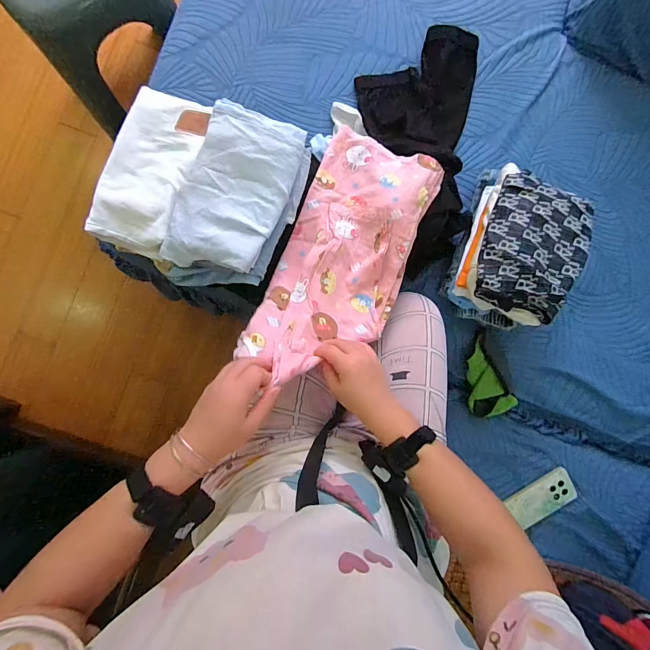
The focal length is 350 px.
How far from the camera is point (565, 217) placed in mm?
593

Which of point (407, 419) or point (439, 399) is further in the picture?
point (439, 399)

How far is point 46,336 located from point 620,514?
5.427 ft

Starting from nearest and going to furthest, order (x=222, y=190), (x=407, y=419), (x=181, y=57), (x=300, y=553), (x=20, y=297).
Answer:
(x=300, y=553) < (x=407, y=419) < (x=222, y=190) < (x=181, y=57) < (x=20, y=297)

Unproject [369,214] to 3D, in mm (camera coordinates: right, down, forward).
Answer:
(77, -192, 610)

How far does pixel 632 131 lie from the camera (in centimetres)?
77.4

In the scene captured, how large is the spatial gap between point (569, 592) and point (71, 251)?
158.8 cm

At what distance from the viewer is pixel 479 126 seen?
0.762m

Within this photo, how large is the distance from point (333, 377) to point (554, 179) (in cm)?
67.1

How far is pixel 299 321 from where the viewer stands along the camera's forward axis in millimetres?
550

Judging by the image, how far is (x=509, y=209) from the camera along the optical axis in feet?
1.977

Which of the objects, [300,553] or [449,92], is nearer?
[300,553]

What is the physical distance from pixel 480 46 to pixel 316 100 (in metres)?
0.371

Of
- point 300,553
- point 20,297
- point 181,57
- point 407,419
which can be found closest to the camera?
point 300,553

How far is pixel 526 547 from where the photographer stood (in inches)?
14.66

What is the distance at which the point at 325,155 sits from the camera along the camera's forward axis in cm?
63.6

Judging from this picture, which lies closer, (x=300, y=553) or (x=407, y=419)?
(x=300, y=553)

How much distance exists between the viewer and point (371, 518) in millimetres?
429

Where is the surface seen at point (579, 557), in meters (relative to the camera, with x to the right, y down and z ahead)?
(0.536, 0.490, 0.743)

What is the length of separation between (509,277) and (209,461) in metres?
0.521

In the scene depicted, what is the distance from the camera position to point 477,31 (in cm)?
75.6

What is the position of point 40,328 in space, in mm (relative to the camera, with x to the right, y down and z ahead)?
(-940, 11, 1164)

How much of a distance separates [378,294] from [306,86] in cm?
48.4
